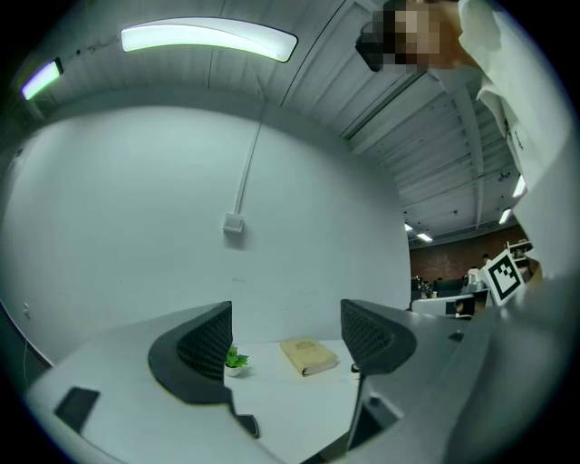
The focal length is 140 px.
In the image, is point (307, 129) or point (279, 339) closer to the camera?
point (279, 339)

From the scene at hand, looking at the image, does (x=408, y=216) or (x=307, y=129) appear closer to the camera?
(x=307, y=129)

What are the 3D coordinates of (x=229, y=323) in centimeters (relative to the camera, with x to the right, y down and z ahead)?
(-4.1, 6.2, 8.1)

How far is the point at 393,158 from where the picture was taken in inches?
56.28

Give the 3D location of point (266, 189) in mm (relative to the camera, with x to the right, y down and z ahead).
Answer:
(-131, -263, 784)

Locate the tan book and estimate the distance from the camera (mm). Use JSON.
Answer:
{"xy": [309, 355], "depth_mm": 434}

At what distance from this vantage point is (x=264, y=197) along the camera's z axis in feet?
2.520

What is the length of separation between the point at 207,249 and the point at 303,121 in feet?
4.490

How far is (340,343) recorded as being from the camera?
600 mm

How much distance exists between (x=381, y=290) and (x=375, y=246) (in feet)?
1.288

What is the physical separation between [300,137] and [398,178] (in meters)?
1.821

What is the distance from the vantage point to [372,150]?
1.419 meters

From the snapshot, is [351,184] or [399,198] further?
[399,198]

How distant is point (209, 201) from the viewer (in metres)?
0.641

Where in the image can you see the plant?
(235, 361)

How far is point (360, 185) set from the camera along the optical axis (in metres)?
1.187

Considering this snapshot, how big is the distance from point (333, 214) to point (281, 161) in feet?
1.716

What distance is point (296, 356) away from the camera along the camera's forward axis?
432 millimetres

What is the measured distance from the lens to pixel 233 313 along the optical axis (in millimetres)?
570
